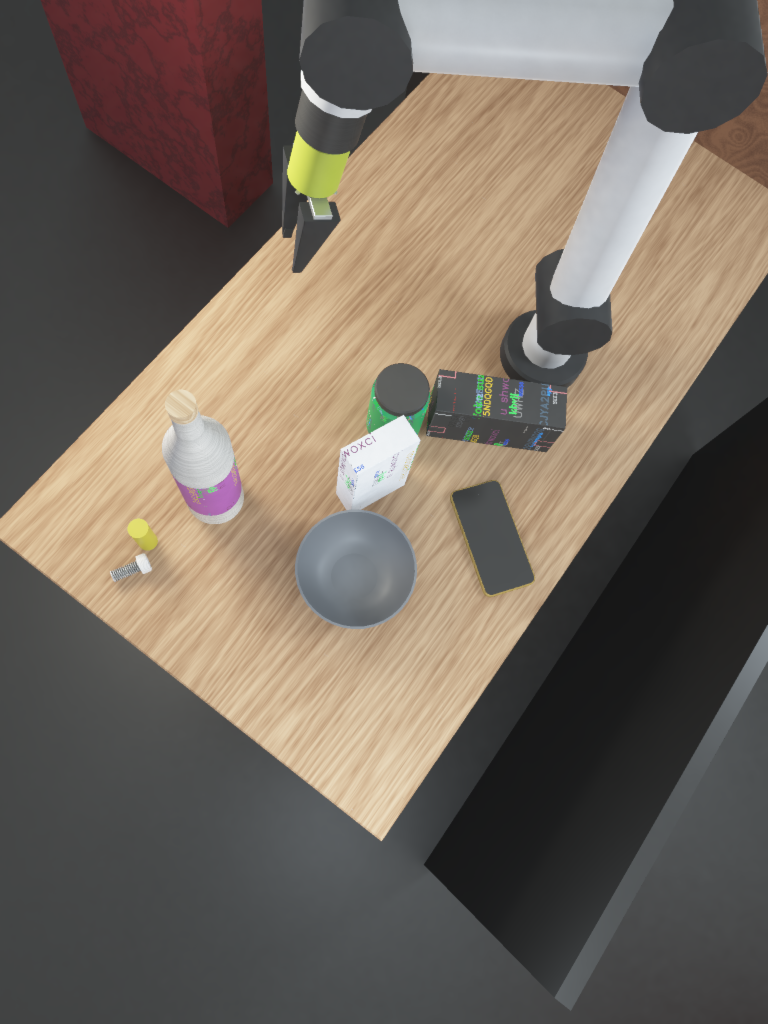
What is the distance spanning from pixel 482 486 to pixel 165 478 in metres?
0.431

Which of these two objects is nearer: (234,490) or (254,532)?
(234,490)

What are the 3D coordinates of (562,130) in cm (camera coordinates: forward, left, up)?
(128.9, -29.2, 62.4)

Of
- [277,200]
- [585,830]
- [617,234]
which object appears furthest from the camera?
[277,200]

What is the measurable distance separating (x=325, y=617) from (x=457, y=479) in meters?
0.276

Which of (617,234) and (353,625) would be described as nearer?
(617,234)

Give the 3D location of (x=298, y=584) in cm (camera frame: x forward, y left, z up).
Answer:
(98.1, 10.6, -9.0)

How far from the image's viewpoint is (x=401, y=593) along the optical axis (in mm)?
1014

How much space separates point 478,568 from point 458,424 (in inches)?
7.69

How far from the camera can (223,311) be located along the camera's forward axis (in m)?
1.139

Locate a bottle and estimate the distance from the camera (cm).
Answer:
(201, 461), 85.3 cm

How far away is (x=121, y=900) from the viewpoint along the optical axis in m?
1.624

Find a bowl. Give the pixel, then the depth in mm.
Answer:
(356, 569), 1044 mm

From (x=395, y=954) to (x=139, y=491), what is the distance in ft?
3.840

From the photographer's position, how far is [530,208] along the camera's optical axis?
1239mm

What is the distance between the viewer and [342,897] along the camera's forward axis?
1.663 metres

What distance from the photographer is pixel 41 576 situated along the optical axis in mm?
1797

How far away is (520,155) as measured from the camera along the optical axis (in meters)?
1.267

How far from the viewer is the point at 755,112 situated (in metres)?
1.206
